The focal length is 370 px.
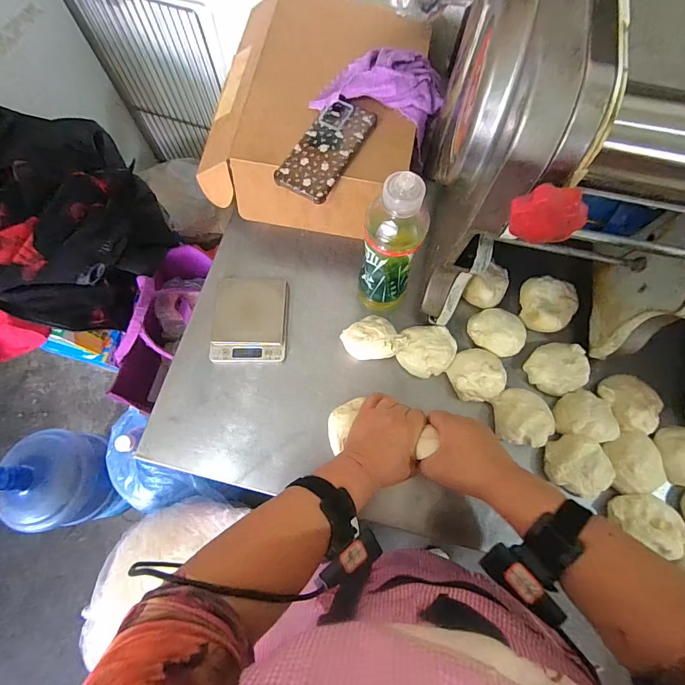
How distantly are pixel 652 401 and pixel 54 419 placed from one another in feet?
5.476

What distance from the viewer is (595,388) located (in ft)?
1.696

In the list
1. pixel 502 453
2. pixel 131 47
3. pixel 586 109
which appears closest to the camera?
pixel 586 109

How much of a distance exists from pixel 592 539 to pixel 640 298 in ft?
0.966

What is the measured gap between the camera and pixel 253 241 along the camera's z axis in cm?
58.8

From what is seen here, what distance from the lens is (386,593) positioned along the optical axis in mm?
368

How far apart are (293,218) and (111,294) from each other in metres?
0.412

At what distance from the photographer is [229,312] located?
53.5 centimetres

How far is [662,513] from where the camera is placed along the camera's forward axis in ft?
1.488

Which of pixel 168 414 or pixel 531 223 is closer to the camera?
pixel 531 223

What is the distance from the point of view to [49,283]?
2.119 ft

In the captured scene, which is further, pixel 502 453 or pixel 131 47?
pixel 131 47

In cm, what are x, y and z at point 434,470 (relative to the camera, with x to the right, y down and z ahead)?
(9.8, 13.6, 39.6)

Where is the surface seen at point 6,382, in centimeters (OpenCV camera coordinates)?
(-119.6, 14.1, 133.3)

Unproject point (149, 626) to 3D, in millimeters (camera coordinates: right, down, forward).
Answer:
(-128, 188, 248)

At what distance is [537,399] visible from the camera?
491 mm

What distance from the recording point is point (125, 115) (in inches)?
38.86

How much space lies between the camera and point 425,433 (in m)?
0.435

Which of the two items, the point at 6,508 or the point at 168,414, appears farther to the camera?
the point at 6,508

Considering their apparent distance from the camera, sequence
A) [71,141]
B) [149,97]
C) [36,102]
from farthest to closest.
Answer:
[149,97], [36,102], [71,141]

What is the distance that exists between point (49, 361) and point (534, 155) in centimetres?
163.7

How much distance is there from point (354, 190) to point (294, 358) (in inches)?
9.95

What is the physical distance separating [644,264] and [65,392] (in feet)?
5.413
